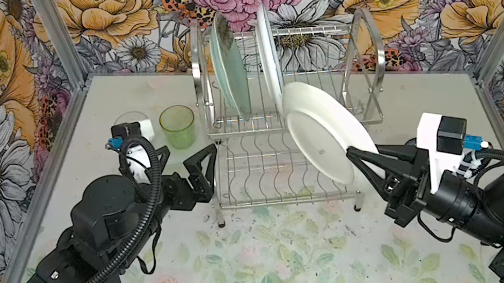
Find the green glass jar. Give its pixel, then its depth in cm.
(177, 121), 105.6 cm
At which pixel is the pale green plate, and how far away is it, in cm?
(228, 66), 84.6 cm
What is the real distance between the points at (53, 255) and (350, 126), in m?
0.384
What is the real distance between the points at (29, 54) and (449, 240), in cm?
98.4
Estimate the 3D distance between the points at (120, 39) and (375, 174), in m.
0.893
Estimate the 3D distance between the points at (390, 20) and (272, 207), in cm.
59.2
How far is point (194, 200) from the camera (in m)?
0.601
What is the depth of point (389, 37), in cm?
118.5
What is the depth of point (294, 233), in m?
0.930
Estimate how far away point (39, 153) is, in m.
1.067
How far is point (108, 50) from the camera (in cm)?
121.4
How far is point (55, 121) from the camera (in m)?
1.155
